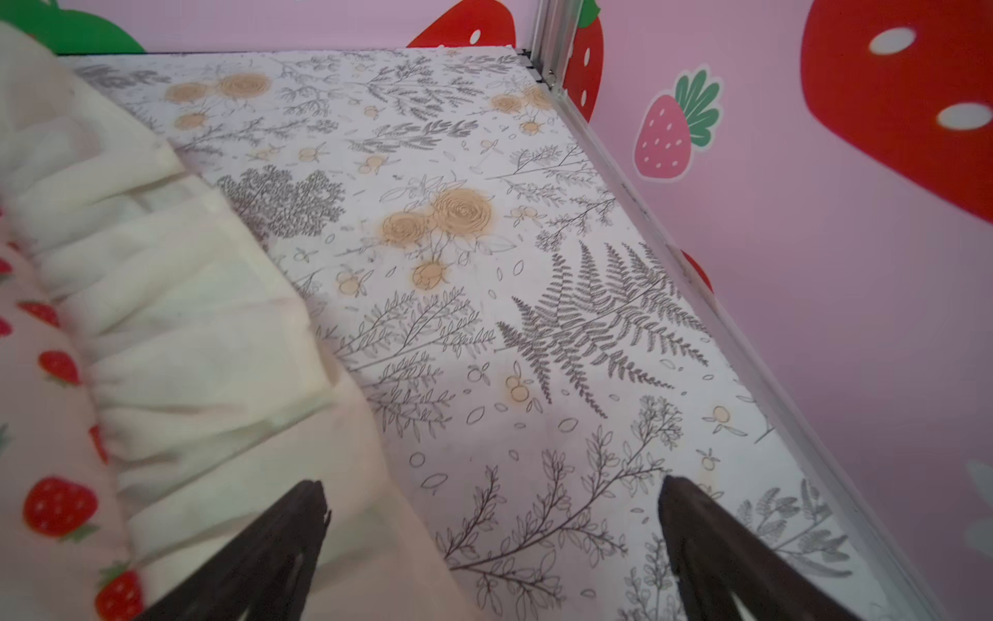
Distance and direction, both horizontal and vertical, from the gripper's aim to the grey fern-and-flower sheet near (537, 269)? Correction is 0.028 meters right and 0.008 meters up.
distance left right from fingers to the metal rail near (698, 312)? Estimate: 0.135 meters right.
How far does the arm still need to advance before the fingertips are even with the metal rail near (698, 312)? 0.141 meters ahead.
